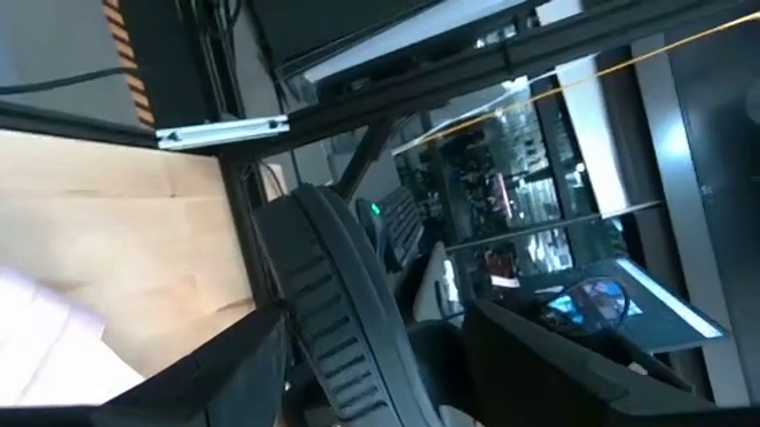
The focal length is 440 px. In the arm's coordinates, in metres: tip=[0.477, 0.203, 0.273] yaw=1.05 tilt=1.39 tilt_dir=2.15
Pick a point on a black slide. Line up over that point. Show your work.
Black slide: pixel (348, 327)
Going straight down, the gripper lands at: (382, 315)
Error right in the image ≈ -0.003 m
Error up in the image ≈ -0.004 m
Image right, in the arm's axes = (cos(yaw), sin(yaw)) = (cos(1.05), sin(1.05)) = (0.498, 0.867)
Image up, in the arm's axes = (-sin(yaw), cos(yaw)) = (-0.867, 0.498)
Move = error right · image right + error up · image up = -0.003 · (0.498, 0.867) + (-0.004) · (-0.867, 0.498) = (0.002, -0.005) m
Goal = tip + move = (0.477, 0.203) + (0.002, -0.005) = (0.479, 0.198) m
Distance to move = √(0.002² + (-0.005)²) = 0.005 m
Lined up to begin with (within 0.02 m)? 0.005 < 0.02, so yes
